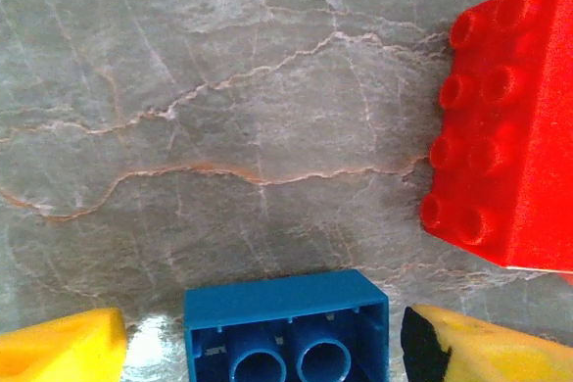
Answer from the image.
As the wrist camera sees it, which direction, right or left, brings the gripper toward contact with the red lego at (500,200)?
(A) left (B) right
B
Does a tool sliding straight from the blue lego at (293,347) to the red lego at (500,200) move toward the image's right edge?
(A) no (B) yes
B
